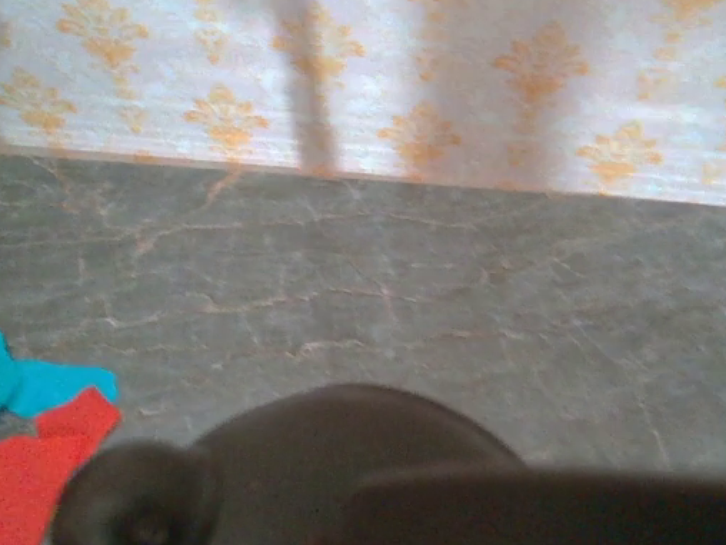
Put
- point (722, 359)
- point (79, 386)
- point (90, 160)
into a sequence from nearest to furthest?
point (79, 386) < point (722, 359) < point (90, 160)

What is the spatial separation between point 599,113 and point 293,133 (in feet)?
0.702

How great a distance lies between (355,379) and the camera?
31.8 cm

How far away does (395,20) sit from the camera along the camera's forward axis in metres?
0.342

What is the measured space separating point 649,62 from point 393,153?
0.177 meters

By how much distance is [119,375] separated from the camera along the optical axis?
0.317 meters

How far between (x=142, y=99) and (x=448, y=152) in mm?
223

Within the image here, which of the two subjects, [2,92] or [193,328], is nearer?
[193,328]

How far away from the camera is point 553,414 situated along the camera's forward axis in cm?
30.7

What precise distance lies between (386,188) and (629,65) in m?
0.180

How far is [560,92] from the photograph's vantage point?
36.5cm

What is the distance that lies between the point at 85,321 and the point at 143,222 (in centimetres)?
8.5

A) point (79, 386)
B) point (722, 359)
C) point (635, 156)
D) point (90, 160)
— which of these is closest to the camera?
point (79, 386)

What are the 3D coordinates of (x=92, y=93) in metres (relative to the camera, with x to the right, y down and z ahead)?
(-0.194, -0.128, 0.404)

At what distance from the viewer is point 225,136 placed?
421 mm

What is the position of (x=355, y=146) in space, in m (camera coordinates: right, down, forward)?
(-0.006, -0.093, 0.415)

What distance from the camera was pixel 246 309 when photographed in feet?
1.140

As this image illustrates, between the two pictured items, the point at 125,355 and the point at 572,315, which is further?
the point at 572,315

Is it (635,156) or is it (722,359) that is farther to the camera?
(635,156)

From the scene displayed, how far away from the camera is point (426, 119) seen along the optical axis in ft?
1.287

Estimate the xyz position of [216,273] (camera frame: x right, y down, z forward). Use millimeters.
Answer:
(-95, 1, 365)

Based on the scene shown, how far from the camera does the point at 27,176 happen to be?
1.382 feet

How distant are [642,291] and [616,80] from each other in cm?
13.7
